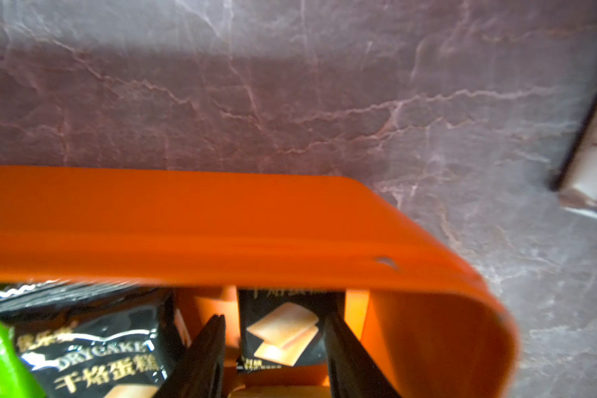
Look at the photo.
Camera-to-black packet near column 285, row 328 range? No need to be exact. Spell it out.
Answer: Ten centimetres
